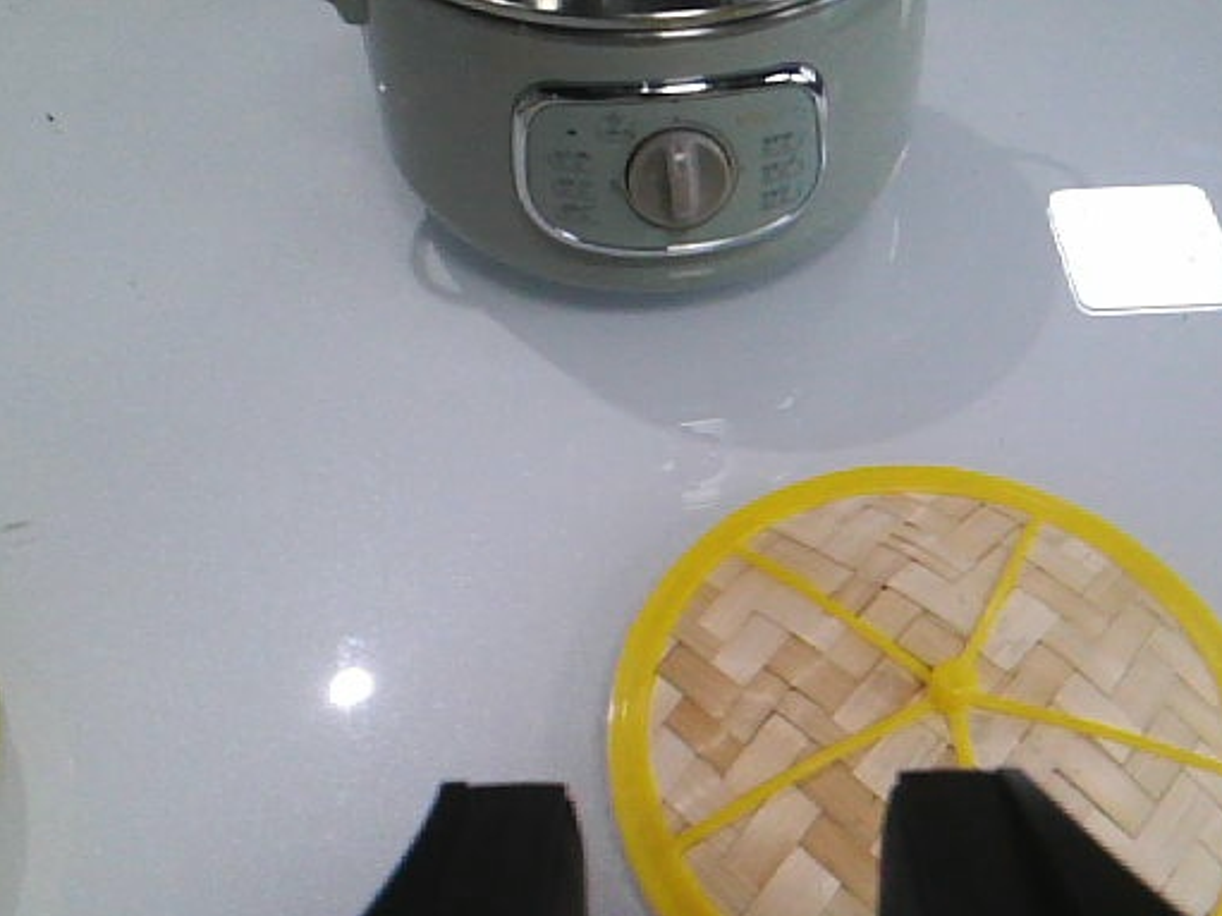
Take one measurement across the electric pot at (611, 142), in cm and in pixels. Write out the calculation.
Physical size ≈ 22.0 cm
Edges: (390, 144), (902, 144)
Apparent size = 902 - 390 = 512 px
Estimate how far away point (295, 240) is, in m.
0.56
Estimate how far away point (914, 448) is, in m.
0.49
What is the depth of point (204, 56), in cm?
63.8
